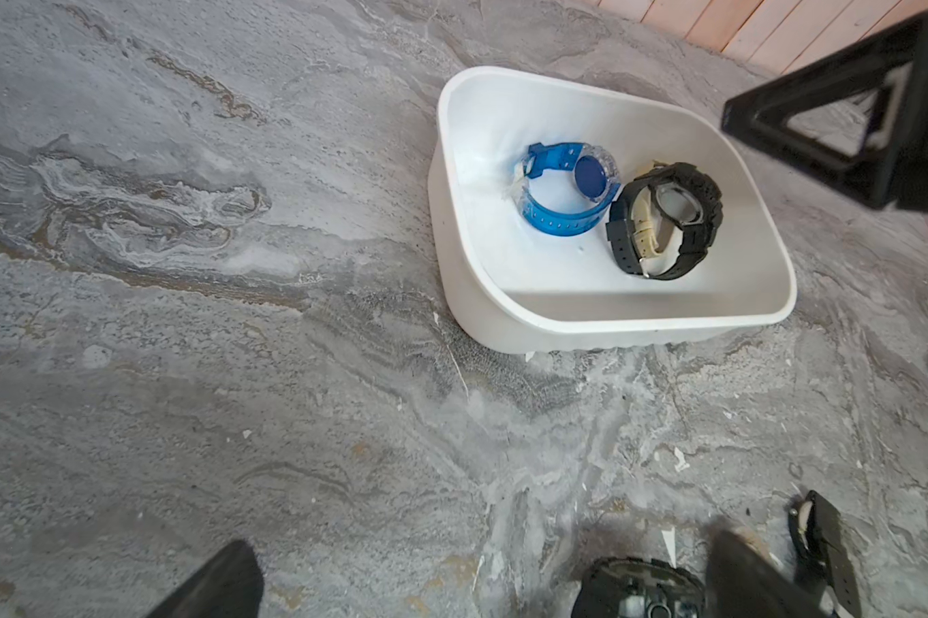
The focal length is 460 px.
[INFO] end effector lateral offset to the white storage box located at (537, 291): 1.4 inches to the right.
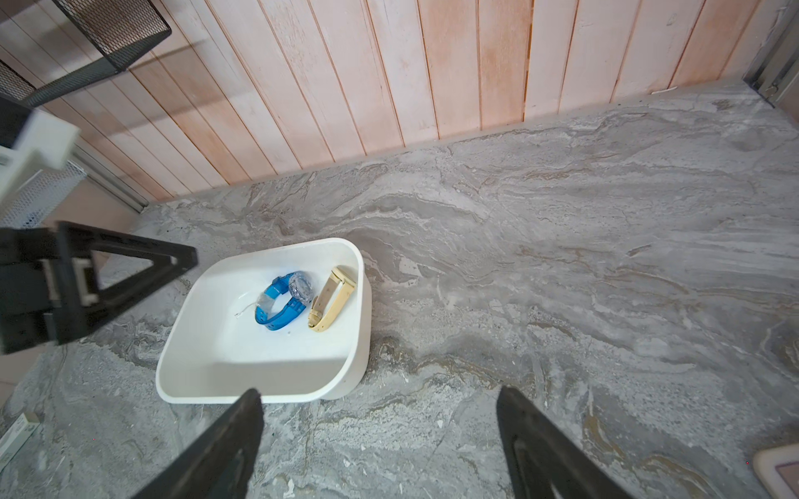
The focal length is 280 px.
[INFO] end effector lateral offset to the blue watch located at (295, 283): 4.5 inches to the left.
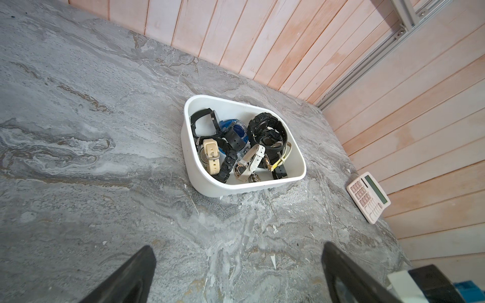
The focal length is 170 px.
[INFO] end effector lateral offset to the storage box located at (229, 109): 0.6 inches to the left.
